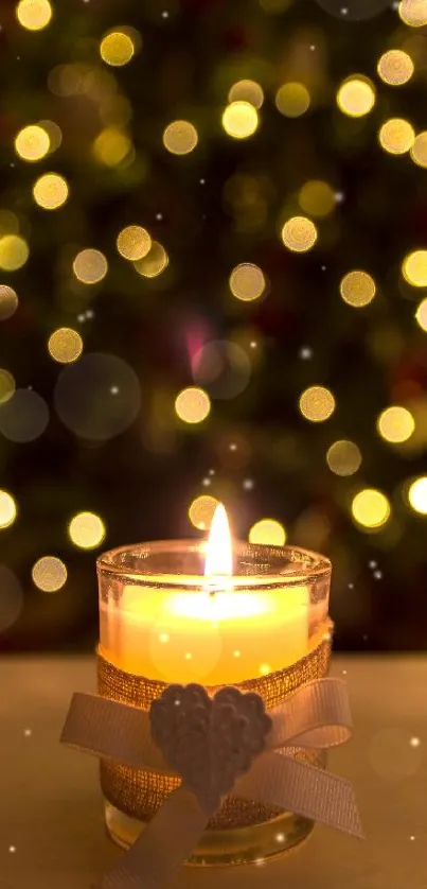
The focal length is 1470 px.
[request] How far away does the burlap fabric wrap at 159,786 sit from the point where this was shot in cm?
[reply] 43.2 centimetres
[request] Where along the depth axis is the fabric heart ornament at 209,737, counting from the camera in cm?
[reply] 40.7 centimetres
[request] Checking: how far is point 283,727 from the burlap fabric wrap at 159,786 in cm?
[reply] 4.3 centimetres
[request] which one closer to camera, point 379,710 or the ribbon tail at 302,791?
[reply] The ribbon tail at 302,791
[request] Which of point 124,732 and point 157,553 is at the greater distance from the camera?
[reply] Point 157,553
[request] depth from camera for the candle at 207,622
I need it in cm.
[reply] 43.1 centimetres
